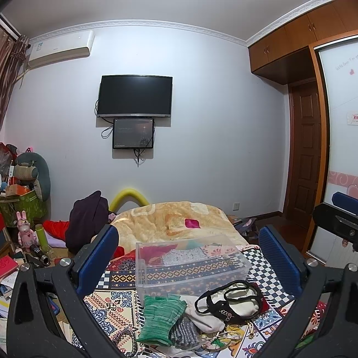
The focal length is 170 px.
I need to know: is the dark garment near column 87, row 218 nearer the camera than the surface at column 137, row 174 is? yes
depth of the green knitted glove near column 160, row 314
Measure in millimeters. I'd estimate 220 mm.
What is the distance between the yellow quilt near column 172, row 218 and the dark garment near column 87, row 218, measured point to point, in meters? 0.505 m
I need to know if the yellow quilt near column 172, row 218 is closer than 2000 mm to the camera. yes
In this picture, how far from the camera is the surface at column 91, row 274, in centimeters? 6.9 cm.
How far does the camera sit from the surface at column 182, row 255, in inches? Looks like 17.8 in.
